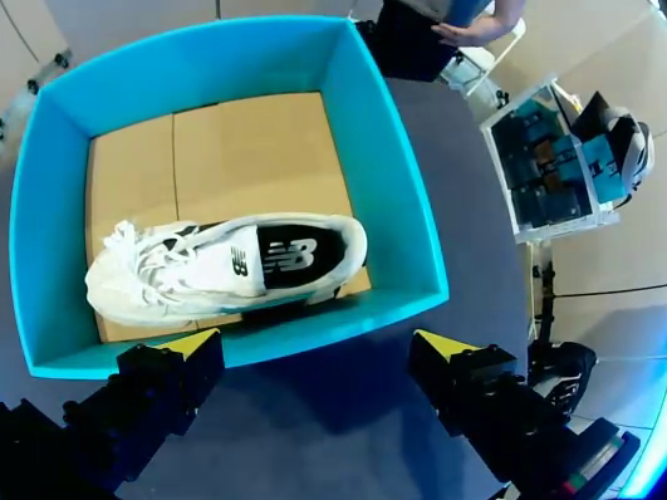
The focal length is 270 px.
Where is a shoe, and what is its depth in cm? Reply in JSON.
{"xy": [178, 274], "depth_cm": 18.9}
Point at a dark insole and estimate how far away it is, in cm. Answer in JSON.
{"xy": [298, 253], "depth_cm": 21.6}
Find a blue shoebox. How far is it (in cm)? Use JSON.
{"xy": [197, 67], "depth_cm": 23.1}
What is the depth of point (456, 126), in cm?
40.2
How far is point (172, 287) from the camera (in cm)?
18.7
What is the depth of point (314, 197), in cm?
31.8
